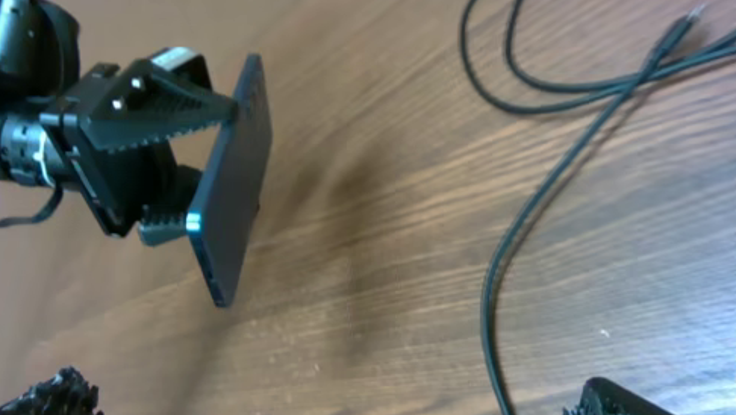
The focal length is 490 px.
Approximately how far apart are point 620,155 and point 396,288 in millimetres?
154

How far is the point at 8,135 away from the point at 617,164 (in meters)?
0.36

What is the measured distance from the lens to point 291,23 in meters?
0.64

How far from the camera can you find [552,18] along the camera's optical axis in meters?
0.34

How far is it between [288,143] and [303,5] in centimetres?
23.1

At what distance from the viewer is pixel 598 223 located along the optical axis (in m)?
0.26

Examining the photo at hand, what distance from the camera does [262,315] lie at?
1.367 feet

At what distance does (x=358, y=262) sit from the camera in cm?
36.5

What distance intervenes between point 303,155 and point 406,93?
0.13 meters

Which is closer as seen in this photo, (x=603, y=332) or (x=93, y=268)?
(x=603, y=332)

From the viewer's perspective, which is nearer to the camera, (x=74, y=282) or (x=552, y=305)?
(x=552, y=305)

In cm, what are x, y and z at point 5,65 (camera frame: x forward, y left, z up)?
(29.8, 22.9, 9.0)

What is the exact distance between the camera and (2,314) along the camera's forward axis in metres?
0.87

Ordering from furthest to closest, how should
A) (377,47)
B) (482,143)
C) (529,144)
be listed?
(377,47)
(482,143)
(529,144)

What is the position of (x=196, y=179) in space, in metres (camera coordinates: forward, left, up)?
(0.349, 0.124, 0.020)

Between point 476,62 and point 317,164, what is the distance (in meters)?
0.17

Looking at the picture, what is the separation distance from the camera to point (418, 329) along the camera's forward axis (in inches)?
11.94

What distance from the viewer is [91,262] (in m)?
0.80

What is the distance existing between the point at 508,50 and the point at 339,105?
6.91 inches

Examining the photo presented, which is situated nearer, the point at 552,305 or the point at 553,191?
the point at 552,305

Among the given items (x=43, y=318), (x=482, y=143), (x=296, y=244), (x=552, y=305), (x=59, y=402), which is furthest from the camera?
(x=43, y=318)

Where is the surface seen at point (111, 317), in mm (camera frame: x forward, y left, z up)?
(645, 350, -149)

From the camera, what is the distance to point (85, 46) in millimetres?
766
